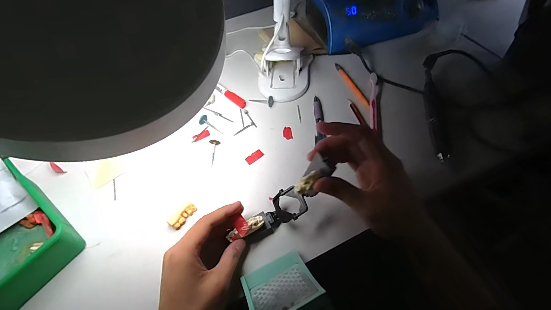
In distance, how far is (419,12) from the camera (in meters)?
0.548

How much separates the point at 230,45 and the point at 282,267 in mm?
476

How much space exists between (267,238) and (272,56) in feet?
0.962

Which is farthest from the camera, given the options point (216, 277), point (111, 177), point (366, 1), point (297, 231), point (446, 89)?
point (366, 1)

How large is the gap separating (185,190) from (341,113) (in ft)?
0.947

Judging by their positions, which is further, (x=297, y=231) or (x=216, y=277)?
(x=297, y=231)

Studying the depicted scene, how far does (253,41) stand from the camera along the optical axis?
0.567m

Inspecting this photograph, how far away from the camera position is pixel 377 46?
0.546 meters

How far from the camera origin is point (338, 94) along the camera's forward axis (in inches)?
18.57

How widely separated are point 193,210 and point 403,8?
1.909 feet

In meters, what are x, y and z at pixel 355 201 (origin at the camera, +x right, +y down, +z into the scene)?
(0.082, 0.048, 0.260)

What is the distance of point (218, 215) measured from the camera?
295 millimetres

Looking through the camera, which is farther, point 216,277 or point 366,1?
point 366,1

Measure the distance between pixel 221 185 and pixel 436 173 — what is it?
1.068 feet

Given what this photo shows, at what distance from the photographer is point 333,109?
17.92 inches

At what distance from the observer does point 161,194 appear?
1.248ft

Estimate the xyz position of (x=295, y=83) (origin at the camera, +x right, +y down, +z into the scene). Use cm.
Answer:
(3.7, -13.6, 48.1)

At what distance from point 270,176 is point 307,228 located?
3.71 inches

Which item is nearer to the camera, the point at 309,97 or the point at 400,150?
the point at 400,150

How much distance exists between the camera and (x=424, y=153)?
0.393 m

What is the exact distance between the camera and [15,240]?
350 mm

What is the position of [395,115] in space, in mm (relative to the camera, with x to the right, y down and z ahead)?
(206, -68, 437)

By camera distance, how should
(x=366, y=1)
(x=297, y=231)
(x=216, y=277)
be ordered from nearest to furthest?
(x=216, y=277) < (x=297, y=231) < (x=366, y=1)
